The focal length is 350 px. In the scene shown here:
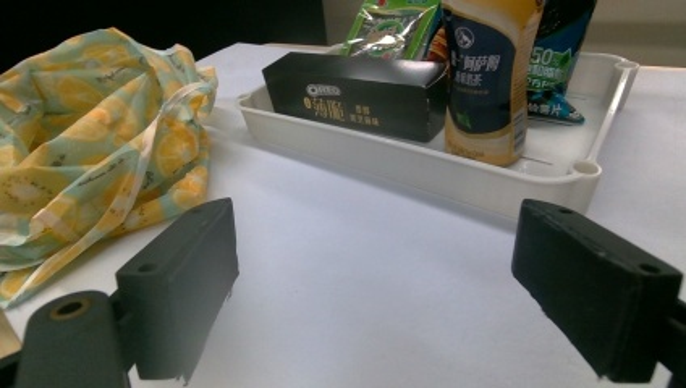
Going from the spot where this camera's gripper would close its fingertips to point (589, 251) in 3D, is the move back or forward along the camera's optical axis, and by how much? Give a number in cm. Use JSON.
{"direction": "back", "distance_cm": 4.0}

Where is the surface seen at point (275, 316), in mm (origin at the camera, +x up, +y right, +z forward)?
(-70, -38, 202)

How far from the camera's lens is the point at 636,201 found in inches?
8.84

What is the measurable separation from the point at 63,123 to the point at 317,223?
0.883ft

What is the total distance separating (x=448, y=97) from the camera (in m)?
0.256

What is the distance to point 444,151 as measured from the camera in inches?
11.42

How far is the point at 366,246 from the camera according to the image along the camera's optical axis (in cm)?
23.1

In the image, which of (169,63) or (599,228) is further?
(169,63)

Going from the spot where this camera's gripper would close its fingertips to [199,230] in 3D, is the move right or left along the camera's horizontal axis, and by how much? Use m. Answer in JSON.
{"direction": "left", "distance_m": 0.041}

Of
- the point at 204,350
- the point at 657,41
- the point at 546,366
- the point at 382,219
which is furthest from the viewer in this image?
the point at 657,41

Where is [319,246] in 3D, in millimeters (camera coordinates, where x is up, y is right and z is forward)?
(-35, -15, 238)

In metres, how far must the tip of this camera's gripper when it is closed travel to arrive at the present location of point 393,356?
0.096

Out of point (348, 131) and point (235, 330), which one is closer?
point (235, 330)

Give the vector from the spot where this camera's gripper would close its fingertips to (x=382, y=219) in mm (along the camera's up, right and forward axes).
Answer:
(-9, 20, 136)

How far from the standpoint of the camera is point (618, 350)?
67 mm

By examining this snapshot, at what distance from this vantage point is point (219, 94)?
1.643 feet

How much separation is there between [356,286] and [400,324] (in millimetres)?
35

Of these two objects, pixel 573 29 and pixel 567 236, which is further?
pixel 573 29

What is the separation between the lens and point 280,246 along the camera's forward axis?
24.4cm

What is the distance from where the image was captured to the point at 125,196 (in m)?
0.252

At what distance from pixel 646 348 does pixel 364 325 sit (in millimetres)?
137

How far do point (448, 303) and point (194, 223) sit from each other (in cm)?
15.2

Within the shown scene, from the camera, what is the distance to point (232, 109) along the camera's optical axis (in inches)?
17.46

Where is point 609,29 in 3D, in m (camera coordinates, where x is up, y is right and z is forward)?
(0.549, 0.891, 1.160)

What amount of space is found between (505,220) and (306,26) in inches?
55.20

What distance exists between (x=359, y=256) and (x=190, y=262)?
163mm

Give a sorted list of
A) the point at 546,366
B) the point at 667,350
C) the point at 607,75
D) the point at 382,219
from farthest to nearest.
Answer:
1. the point at 607,75
2. the point at 382,219
3. the point at 546,366
4. the point at 667,350
